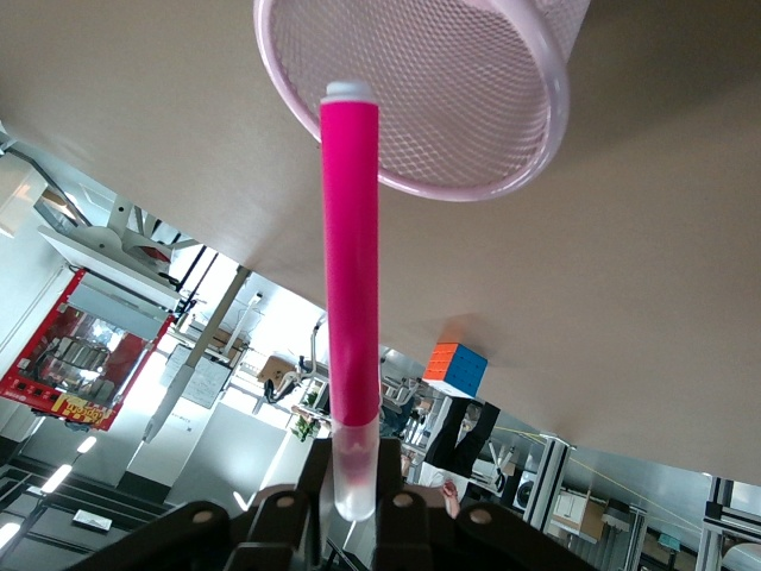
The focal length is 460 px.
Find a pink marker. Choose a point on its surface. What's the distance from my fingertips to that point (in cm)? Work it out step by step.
Where the fingertips would meet: pixel (355, 464), depth ≈ 16.4 cm
Pink marker: pixel (351, 263), depth ≈ 11.2 cm
Ahead = object depth - fingertip depth = 11.2 - 16.4 = -5.2 cm
Right of the fingertips ≈ 0.2 cm
Down from the fingertips ≈ -6.9 cm
Straight-line distance = sqrt(ahead^2 + right^2 + down^2) = sqrt((-5.2)^2 + 0.2^2 + (-6.9)^2) = 8.6 cm
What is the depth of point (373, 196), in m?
0.110
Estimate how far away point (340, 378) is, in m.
0.126
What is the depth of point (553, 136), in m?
0.129
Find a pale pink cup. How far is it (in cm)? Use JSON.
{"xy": [416, 95], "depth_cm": 17.1}
